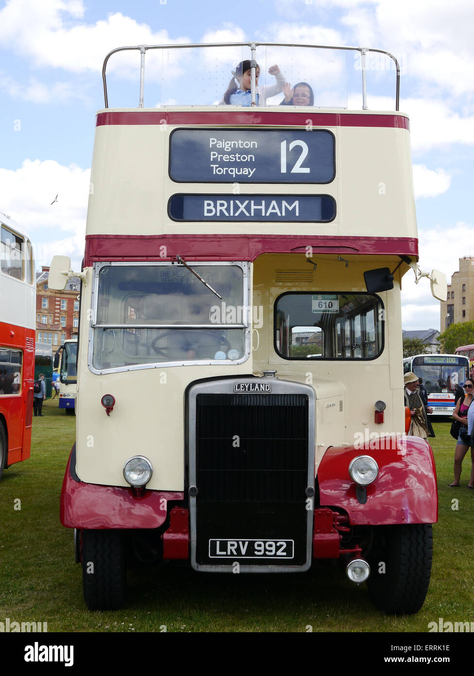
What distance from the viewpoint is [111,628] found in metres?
4.68

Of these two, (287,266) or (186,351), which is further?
(287,266)

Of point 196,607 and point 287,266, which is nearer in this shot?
point 196,607

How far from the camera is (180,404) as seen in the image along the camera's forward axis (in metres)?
4.95

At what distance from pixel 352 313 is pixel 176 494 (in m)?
2.51

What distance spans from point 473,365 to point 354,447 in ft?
92.7

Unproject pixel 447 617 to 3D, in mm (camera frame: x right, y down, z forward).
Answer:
(1638, 2169, 5043)

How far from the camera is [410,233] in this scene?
17.7ft

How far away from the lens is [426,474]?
4961 millimetres

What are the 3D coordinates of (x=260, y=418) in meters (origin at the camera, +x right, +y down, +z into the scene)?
(0.17, 0.60, 4.80)

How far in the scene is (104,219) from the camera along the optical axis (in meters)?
5.24

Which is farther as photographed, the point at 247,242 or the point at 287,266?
the point at 287,266

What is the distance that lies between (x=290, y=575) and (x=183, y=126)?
4206 mm

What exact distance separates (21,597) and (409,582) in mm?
3255

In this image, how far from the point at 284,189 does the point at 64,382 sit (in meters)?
25.3

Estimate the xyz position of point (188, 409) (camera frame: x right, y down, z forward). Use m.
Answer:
(-0.36, 0.54, 4.87)

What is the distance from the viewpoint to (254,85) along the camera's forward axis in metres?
5.73

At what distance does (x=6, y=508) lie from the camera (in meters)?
9.55

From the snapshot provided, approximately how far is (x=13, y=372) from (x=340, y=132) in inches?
333

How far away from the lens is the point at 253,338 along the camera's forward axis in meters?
5.48

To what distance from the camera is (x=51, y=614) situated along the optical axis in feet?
16.6
